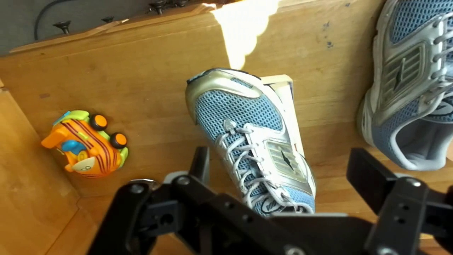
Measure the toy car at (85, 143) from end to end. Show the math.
Physical size ≈ 11.7 cm
Edges: (58, 119), (115, 170)
Apparent size = √((115 − 58)² + (170 − 119)²) = 76 px
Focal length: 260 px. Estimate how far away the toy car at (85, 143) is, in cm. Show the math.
Depth = focal length × physical size ÷ apparent size = 260 × 11.7 ÷ 76 = 40.0 cm
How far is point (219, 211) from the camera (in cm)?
8.8
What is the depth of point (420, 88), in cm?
28.0
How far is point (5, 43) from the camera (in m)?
1.136
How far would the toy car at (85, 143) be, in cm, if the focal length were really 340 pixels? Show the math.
Depth = focal length × physical size ÷ apparent size = 340 × 11.7 ÷ 76 = 52.3 cm
